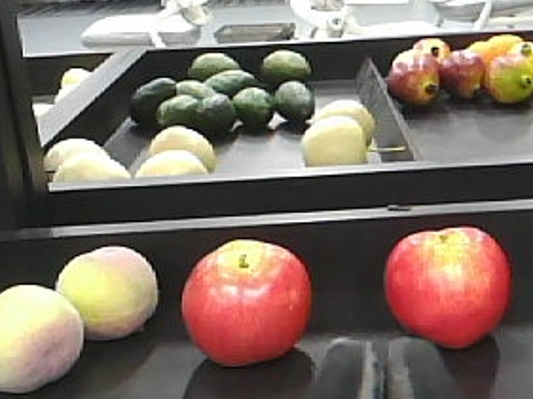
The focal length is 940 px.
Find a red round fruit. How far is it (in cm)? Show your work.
Location: (245, 299)
Edge pixels: (181, 303), (310, 303)
Span in the image = 310 - 181 = 129 px
Real span ≈ 9.6 cm
Depth = focal length * real span / span in the image = 940 * 9.6 / 129 = 70.0 cm
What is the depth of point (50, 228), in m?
0.830
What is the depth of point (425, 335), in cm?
71.2
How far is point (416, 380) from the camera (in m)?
0.104
